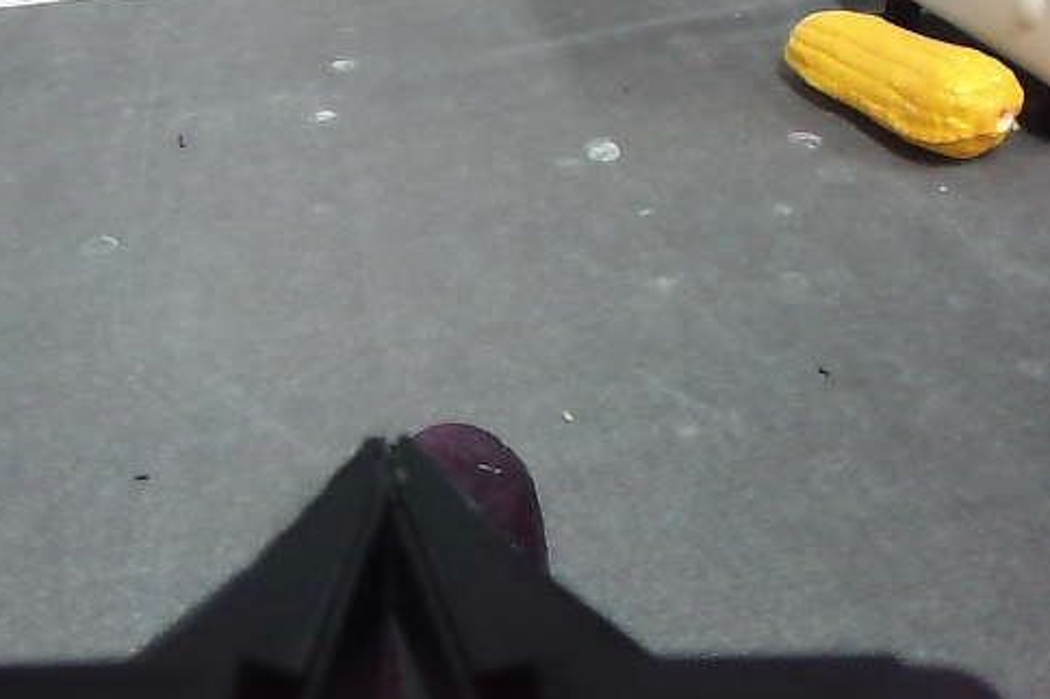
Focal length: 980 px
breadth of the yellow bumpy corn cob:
4.5 centimetres.
